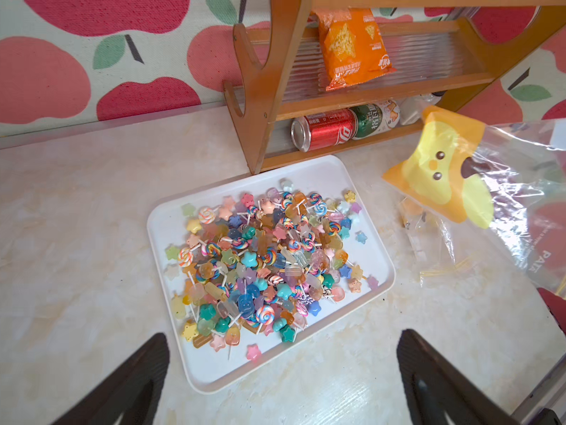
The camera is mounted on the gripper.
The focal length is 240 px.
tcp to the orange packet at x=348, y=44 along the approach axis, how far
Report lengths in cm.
33.0

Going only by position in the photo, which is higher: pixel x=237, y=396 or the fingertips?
the fingertips

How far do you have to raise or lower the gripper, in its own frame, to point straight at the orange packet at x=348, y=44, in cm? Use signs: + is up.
12.9

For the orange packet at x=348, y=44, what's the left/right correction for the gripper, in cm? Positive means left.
-9.7

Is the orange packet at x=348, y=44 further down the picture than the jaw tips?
no

